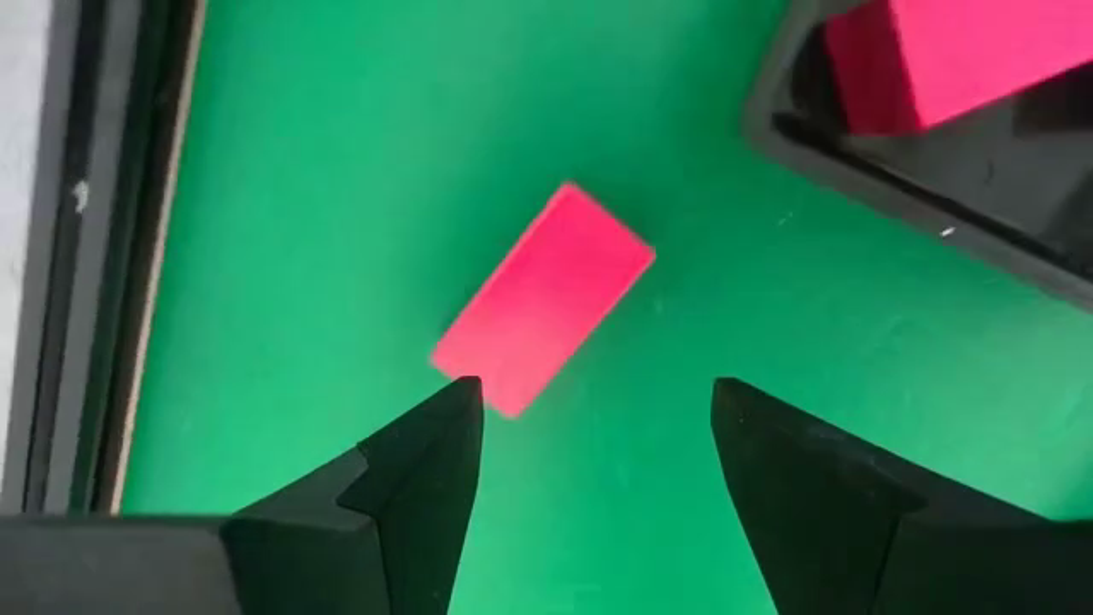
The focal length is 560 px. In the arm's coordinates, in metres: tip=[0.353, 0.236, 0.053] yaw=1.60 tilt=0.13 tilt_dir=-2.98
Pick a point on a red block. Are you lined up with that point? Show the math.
Red block: pixel (931, 57)
Where the gripper would land: (587, 324)
Error right in the picture ≈ 0.071 m
Error up in the picture ≈ 0.070 m
Picture right, in the arm's axes = (cos(yaw), sin(yaw)) = (cos(1.60), sin(1.60)) = (-0.029, 1.000)
Picture up, in the arm's axes = (-sin(yaw), cos(yaw)) = (-1.000, -0.029)
Move = error right × picture right + error up × picture up = 0.071 × (-0.029, 1.000) + 0.070 × (-1.000, -0.029) = (-0.072, 0.069) m
Target = tip + move = (0.353, 0.236) + (-0.072, 0.069) = (0.281, 0.305) m
Distance to move = √((-0.072)² + 0.069²) = 0.100 m
Lined up (within 0.02 m)? 0.100 ≥ 0.02, so no
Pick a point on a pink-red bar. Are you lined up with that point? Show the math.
Pink-red bar: pixel (578, 258)
Where the gripper would land: (587, 324)
Error right in the picture ≈ -0.003 m
Error up in the picture ≈ 0.024 m
Picture right, in the arm's axes = (cos(yaw), sin(yaw)) = (cos(1.60), sin(1.60)) = (-0.029, 1.000)
Picture up, in the arm's axes = (-sin(yaw), cos(yaw)) = (-1.000, -0.029)
Move = error right × picture right + error up × picture up = -0.003 × (-0.029, 1.000) + 0.024 × (-1.000, -0.029) = (-0.024, -0.004) m
Target = tip + move = (0.353, 0.236) + (-0.024, -0.004) = (0.329, 0.232) m
Distance to move = √((-0.024)² + (-0.004)²) = 0.024 m
Lined up (within 0.02 m)? 0.024 ≥ 0.02, so no
